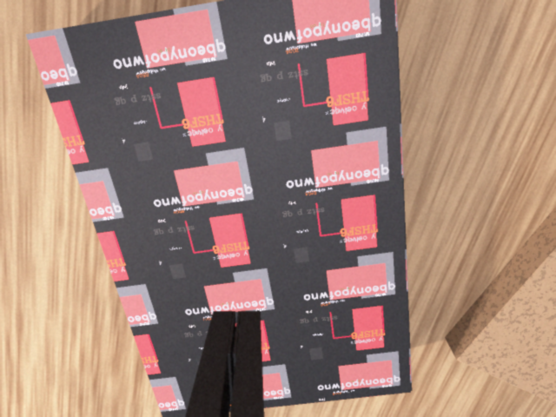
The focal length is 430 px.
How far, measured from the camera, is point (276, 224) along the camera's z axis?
219 mm

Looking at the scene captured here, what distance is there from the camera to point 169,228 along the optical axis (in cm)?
22.1

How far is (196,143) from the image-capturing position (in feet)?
0.67

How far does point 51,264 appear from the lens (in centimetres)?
27.0

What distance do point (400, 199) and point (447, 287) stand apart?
3.76 inches

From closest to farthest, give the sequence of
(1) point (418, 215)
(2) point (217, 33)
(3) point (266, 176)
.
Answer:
(2) point (217, 33) < (3) point (266, 176) < (1) point (418, 215)

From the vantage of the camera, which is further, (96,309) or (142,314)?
(96,309)

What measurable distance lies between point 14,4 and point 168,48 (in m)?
0.09

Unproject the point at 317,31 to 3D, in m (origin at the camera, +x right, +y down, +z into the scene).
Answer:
(0.017, -0.075, 0.183)

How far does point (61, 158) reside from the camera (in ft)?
0.80

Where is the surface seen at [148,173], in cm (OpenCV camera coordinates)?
(-6.3, -1.7, 20.9)

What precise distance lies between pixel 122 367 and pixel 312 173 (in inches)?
8.03

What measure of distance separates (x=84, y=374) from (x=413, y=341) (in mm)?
231

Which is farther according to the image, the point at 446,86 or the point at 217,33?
the point at 446,86

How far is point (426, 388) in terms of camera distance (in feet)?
1.02

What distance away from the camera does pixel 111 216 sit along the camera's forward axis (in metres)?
0.22

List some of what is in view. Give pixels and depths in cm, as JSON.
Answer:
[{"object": "book", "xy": [247, 185], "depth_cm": 21.1}]

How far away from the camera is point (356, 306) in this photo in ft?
0.78
